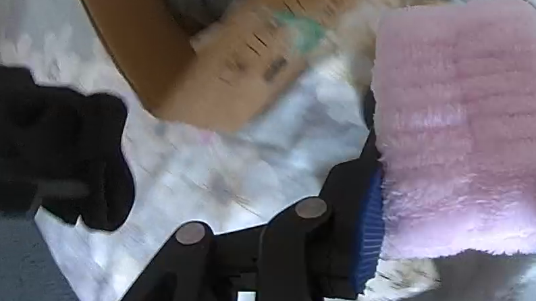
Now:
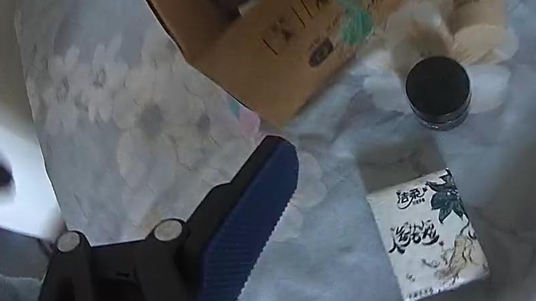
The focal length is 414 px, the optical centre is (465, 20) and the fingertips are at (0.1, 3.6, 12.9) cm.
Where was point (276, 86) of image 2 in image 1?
[231, 106]
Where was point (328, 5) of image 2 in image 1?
[282, 30]
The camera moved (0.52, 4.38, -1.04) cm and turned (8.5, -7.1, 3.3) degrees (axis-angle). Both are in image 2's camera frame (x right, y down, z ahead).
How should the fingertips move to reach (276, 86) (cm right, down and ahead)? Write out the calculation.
In image 1: (231, 106)
Lens distortion: significant, but it mostly cancels in the depth
Corrected for the turn = (231, 106) rotated by (-8.5, 7.1, -3.3) degrees = (293, 177)
Parallax in y = 177 - 86 = 91 px
Pixels from centre = 177 - 20 = 157 px
Depth = (focal length × move down - pixels from centre × move ahead) / parallax = (414 × 4.38 - 157 × (-1.04)) / 91 = (1813.32 - (-163.28)) / 91 = 1976.6 / 91 = 21.7 cm
Right of the camera ≈ -10.8 cm
Down from the camera ≈ 3.8 cm
From the fingertips = (right, down, depth) - fingertips = (-10.8, 3.8, 21.7) - (0.1, 3.6, 12.9) = (-10.9, 0.2, 8.8) cm
Is that point where the fingertips would close? no
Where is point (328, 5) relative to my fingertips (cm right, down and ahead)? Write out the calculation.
In image 1: (282, 30)
Lens distortion: significant, but it mostly cancels in the depth
Corrected for the turn = (282, 30) rotated by (-8.5, 7.1, -3.3) degrees = (341, 99)
Parallax in y = 99 - 5 = 94 px
Pixels from centre = 99 - 20 = 79 px
Depth = (focal length × move down - pixels from centre × move ahead) / parallax = (414 × 4.38 - 79 × (-1.04)) / 94 = (1813.32 - (-82.16)) / 94 = 1895.48 / 94 = 20.2 cm
Right of the camera ≈ -6.9 cm
Down from the camera ≈ -0.8 cm
From the fingertips = (right, down, depth) - fingertips = (-6.9, -0.8, 20.2) - (0.1, 3.6, 12.9) = (-7.0, -4.4, 7.3) cm
Is that point where the fingertips would close? no
